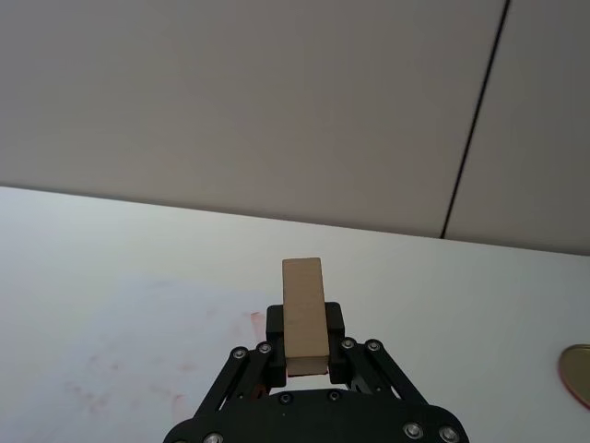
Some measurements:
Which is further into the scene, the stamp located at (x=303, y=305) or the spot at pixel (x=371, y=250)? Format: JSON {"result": "spot at pixel (x=371, y=250)"}
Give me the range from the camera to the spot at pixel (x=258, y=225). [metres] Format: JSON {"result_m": 0.466}
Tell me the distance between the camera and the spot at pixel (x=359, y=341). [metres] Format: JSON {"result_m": 0.339}
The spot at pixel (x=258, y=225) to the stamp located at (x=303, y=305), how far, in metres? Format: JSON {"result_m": 0.308}
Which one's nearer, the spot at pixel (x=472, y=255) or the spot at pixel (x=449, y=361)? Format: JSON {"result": "spot at pixel (x=449, y=361)"}
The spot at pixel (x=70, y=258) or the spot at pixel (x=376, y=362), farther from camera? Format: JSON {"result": "spot at pixel (x=70, y=258)"}
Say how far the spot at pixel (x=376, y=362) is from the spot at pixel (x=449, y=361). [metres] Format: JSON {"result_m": 0.212}
